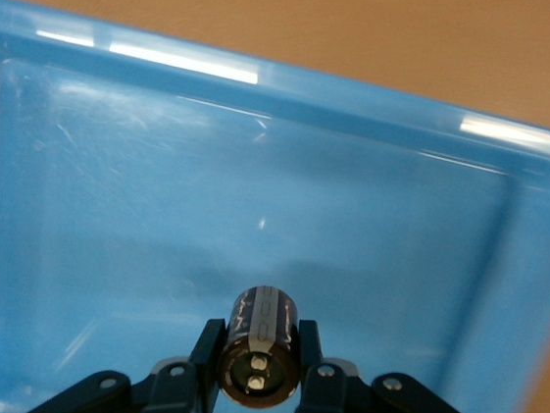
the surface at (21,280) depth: 8.7 inches
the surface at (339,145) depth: 7.9 inches
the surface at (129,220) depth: 8.3 inches
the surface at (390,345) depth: 9.0 inches
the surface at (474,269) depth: 8.5 inches
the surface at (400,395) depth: 4.0 inches
